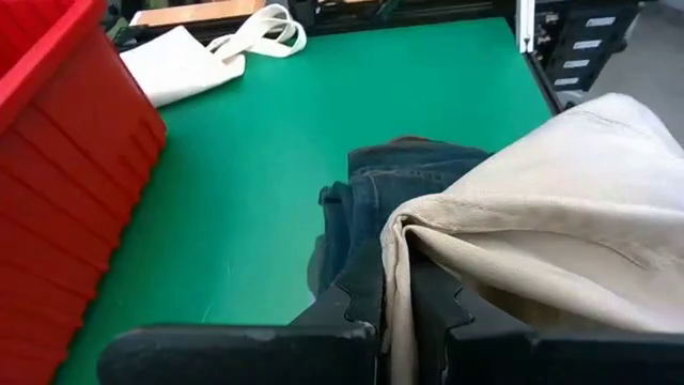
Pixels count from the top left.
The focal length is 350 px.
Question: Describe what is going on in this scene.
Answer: A black gripper is pinching a piece of beige fabric above a green work surface. Dark blue denim lies on the surface just beyond the jaws, with a red plastic bin on the left. A white cloth item with straps lies near the far edge, and some dark equipment is visible in the background.

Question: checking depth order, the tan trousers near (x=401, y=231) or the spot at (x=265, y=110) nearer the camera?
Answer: The tan trousers near (x=401, y=231)

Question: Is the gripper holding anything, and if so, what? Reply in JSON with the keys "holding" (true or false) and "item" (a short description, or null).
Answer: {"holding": true, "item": "beige fabric item, pinched between the jaws"}

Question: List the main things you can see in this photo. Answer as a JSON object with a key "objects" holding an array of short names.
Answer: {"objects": ["red plastic bin", "green work surface", "dark blue denim garment", "beige fabric item", "white cloth item with straps", "black gripper jaws"]}

